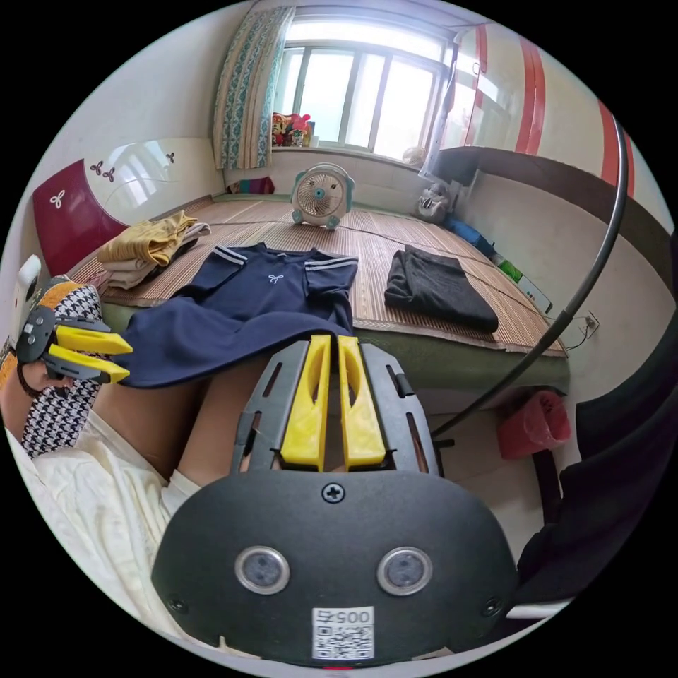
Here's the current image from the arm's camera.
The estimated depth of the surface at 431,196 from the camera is 149.0 cm.
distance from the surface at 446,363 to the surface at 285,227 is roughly 95.6 cm
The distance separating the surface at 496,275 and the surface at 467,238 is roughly 62.4 cm.
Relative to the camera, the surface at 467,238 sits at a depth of 132.8 cm.
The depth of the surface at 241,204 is 131.4 cm.
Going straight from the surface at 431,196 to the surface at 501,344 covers 175.6 cm.
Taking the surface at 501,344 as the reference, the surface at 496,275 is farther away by 41.9 cm.
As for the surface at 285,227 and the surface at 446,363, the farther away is the surface at 285,227.
